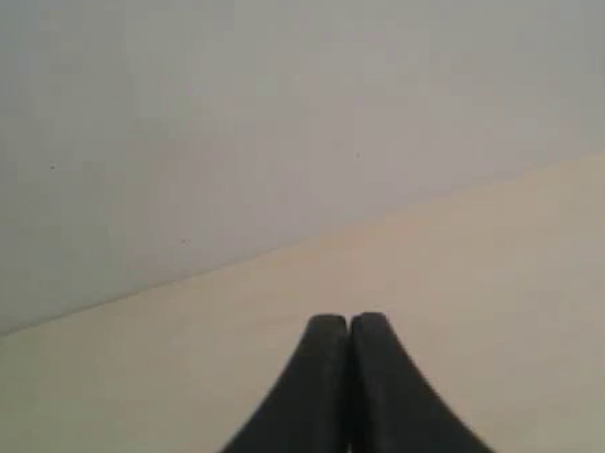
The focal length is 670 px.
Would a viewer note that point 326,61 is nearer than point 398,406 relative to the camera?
No

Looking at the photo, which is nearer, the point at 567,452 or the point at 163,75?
the point at 567,452

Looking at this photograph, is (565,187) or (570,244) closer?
(570,244)

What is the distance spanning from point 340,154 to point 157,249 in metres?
0.220

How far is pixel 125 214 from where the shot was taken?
2.309ft

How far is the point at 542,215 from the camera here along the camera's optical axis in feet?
2.169

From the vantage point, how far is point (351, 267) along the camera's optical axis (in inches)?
26.81

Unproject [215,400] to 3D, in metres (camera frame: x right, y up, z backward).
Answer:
(-0.069, -0.141, -0.559)

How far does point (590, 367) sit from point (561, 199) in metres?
0.256

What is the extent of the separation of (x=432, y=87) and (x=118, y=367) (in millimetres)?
409

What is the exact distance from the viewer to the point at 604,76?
68.8 centimetres

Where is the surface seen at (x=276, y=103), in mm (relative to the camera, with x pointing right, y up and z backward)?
(-26, 123, -663)

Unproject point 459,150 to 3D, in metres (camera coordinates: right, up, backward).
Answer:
(0.170, 0.082, -0.710)

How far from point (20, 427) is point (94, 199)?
0.219m

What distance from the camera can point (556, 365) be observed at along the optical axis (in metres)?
0.477

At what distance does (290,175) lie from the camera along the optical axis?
2.306 feet

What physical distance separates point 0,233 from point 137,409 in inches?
9.83

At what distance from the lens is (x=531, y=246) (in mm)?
619

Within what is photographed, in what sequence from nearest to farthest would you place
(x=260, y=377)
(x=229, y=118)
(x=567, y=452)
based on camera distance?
(x=567, y=452), (x=260, y=377), (x=229, y=118)

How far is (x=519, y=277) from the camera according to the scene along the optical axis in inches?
22.94

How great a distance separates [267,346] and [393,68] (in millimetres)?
297

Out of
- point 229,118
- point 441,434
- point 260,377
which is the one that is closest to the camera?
point 441,434

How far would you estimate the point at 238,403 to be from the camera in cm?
54.7
